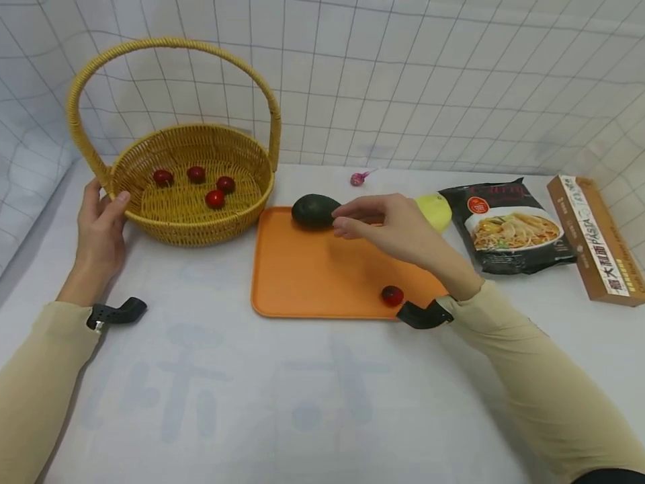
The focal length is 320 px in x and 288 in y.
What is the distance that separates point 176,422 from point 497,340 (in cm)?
36.7

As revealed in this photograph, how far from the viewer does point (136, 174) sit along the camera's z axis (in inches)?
20.97

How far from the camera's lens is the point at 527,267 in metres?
0.525

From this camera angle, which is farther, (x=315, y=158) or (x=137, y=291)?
(x=315, y=158)

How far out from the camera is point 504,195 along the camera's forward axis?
1.851 ft

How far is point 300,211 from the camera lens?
511 millimetres

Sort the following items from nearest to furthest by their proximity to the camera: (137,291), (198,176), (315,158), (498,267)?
1. (137,291)
2. (498,267)
3. (198,176)
4. (315,158)

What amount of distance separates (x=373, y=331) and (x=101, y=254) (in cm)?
38.5

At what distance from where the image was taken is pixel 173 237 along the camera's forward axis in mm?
456

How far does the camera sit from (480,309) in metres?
0.340

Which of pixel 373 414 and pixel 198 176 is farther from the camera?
pixel 198 176

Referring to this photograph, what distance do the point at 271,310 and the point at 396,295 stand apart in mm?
181

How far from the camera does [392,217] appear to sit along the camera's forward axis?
38.6 cm

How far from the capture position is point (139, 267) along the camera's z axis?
18.17 inches

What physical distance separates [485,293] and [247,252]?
1.081 feet

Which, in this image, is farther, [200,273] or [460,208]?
[460,208]

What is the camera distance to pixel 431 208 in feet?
1.657

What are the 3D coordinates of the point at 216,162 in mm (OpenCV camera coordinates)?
(-203, -169, 600)

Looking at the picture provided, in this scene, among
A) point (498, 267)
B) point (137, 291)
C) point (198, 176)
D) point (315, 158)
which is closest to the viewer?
point (137, 291)

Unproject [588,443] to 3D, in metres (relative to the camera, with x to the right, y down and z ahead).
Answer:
(0.243, 0.205, 0.309)

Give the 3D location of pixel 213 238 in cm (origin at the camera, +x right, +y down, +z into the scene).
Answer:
(-16.7, -0.6, 48.4)

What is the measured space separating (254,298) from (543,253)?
0.454 metres

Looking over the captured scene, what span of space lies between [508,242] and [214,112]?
1.756ft
